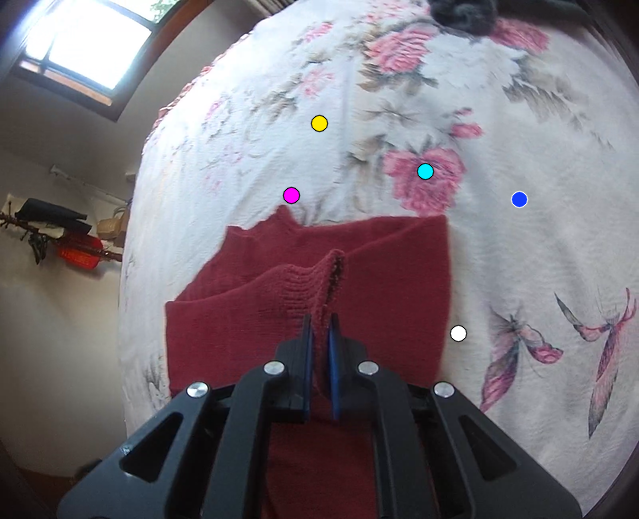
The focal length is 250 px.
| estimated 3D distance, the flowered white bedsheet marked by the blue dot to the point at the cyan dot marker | 0.096 m |
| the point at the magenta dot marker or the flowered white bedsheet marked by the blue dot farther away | the point at the magenta dot marker |
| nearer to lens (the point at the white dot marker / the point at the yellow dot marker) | the point at the white dot marker |
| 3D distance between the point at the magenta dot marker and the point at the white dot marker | 0.253 m |
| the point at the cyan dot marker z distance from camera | 0.210 m |
